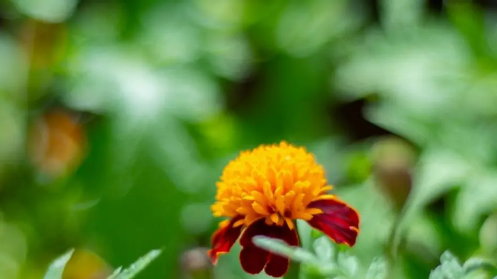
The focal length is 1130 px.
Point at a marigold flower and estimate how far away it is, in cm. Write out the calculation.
Location: (275, 205)
Edge pixels: (215, 215), (345, 203)
Span in the image = sqrt((345 - 215)**2 + (215 - 203)**2) = 131 px
Real span ~ 3.7 cm
Distance = focal length * real span / span in the image = 1130 * 3.7 / 131 = 31.9 cm
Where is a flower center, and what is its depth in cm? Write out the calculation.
Location: (270, 185)
Edge pixels: (216, 197), (324, 175)
Span in the image = sqrt((324 - 216)**2 + (197 - 175)**2) = 110 px
Real span ~ 3.1 cm
Distance = focal length * real span / span in the image = 1130 * 3.1 / 110 = 31.8 cm
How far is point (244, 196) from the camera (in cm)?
31.9
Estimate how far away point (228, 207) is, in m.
0.321
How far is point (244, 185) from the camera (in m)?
0.320
